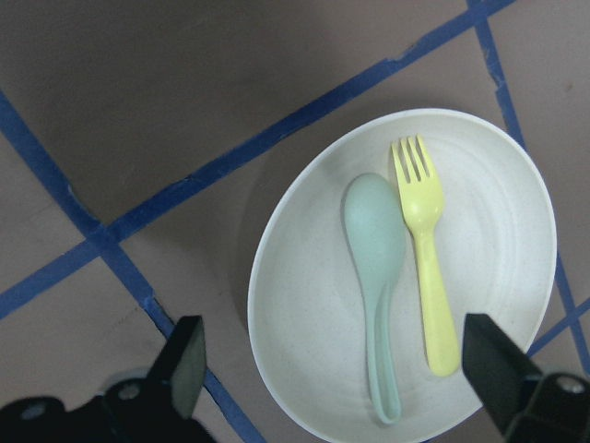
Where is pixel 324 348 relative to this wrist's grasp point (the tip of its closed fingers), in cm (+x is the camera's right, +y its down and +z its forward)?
(0.1, 3.9, 10.0)

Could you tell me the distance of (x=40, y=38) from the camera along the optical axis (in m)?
0.181

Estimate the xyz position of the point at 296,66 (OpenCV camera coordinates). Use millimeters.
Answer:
(-3, -78, 220)

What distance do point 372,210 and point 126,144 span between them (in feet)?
0.421

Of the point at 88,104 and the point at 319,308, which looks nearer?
the point at 88,104

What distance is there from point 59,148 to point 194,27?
3.23 inches

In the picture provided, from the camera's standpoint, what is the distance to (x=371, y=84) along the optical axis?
237mm

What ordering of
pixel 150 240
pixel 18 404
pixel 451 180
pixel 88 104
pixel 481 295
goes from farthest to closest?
pixel 481 295
pixel 451 180
pixel 150 240
pixel 88 104
pixel 18 404

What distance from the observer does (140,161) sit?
20.4cm

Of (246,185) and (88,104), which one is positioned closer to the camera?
(88,104)

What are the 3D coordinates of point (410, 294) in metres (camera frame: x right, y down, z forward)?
(0.069, 0.048, 0.276)

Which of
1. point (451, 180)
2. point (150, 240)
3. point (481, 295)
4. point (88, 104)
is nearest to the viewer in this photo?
point (88, 104)

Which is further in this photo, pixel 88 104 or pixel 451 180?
pixel 451 180

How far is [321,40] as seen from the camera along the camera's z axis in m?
0.221

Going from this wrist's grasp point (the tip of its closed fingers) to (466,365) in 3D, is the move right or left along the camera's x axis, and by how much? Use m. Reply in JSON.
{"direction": "right", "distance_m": 0.043}

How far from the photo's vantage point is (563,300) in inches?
12.87

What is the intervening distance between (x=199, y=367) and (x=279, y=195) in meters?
0.115

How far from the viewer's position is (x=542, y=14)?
264 mm

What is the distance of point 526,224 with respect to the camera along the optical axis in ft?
0.905

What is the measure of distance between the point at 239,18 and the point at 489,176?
0.171 meters

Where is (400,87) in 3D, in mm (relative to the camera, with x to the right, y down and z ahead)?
(55, -75, 243)

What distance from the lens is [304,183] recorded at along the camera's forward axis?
22.8 cm

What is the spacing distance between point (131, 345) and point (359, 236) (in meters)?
0.132

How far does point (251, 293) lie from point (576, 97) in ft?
0.830

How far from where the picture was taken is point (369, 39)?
9.07 inches

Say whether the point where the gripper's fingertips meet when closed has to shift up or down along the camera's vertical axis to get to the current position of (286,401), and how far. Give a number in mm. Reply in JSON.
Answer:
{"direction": "down", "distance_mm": 57}

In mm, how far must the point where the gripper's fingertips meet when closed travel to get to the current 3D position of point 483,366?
53
